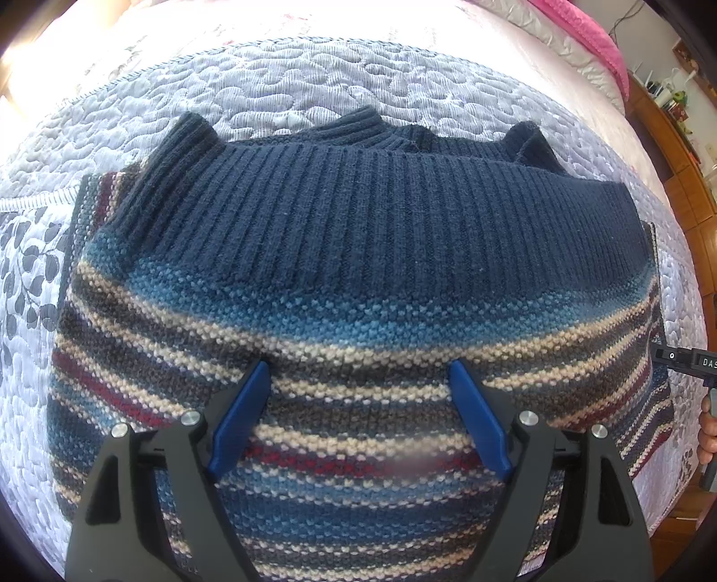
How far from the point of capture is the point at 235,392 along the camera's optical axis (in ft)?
0.273

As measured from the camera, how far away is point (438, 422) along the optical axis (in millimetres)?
101

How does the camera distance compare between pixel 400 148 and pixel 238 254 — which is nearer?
pixel 238 254

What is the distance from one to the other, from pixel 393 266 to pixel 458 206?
46 millimetres

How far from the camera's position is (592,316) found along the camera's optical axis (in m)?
0.107

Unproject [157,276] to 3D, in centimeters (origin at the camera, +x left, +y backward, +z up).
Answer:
(9.3, -10.2, 0.9)

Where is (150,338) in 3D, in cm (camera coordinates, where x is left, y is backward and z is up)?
(9.7, -10.0, -2.0)

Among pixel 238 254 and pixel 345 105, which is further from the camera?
pixel 345 105

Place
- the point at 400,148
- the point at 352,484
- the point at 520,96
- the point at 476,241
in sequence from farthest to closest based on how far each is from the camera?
the point at 520,96, the point at 400,148, the point at 476,241, the point at 352,484

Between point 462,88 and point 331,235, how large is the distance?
0.660 ft

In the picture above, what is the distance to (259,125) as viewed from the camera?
0.154m

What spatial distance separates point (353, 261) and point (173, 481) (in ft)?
0.324

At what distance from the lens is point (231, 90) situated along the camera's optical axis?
0.153 meters

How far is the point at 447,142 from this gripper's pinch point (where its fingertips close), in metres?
0.156

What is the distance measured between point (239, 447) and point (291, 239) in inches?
3.25

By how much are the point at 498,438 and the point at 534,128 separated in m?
0.198

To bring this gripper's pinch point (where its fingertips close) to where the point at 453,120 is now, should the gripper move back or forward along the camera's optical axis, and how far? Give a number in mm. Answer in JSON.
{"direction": "forward", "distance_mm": 44}

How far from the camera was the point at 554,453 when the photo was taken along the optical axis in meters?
0.053

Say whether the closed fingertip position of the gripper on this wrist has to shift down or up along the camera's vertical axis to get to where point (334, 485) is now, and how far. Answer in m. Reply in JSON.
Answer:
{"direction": "down", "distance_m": 0.042}

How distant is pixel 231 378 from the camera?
4.02 inches

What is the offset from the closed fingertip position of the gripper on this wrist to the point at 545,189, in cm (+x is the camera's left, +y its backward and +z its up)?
(-11.5, -0.2, 10.0)

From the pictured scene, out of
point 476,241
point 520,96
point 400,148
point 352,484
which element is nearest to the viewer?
point 352,484

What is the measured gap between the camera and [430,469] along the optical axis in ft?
0.313

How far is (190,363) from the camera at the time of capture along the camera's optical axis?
10.1 centimetres

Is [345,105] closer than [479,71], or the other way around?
[345,105]

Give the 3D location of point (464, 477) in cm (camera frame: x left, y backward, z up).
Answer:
(-4.5, -9.4, -7.8)

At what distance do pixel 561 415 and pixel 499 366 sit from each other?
0.152 ft
